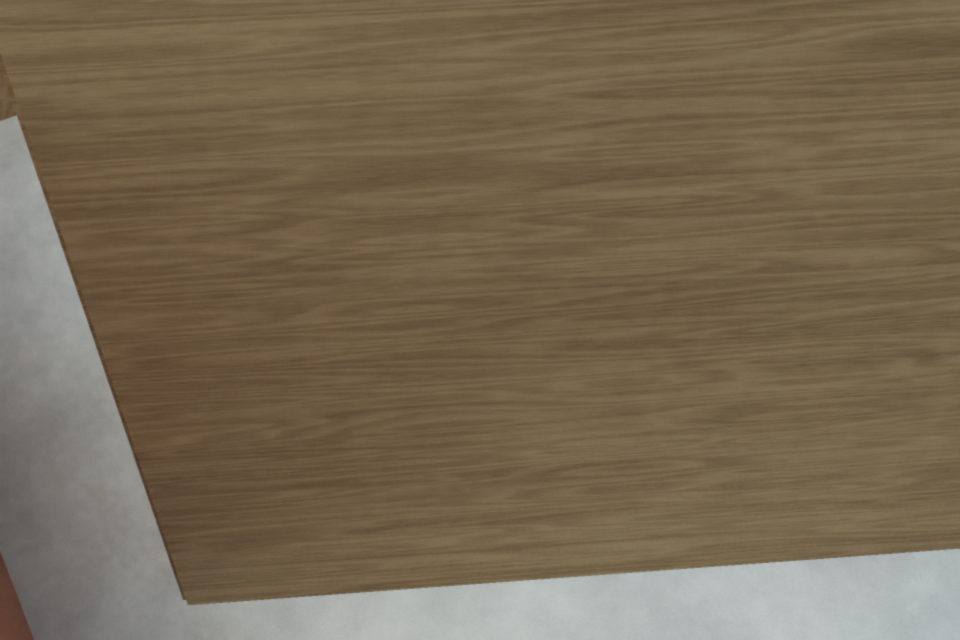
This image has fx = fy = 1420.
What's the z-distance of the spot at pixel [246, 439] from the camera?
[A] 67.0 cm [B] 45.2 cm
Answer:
[A]
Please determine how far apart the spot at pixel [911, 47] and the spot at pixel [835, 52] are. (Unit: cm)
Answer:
2.8 cm.
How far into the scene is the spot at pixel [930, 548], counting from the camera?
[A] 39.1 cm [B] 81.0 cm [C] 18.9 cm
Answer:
[B]
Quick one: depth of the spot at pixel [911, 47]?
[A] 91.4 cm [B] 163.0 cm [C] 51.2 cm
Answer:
[C]
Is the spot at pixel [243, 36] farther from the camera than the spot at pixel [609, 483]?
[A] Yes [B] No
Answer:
[B]
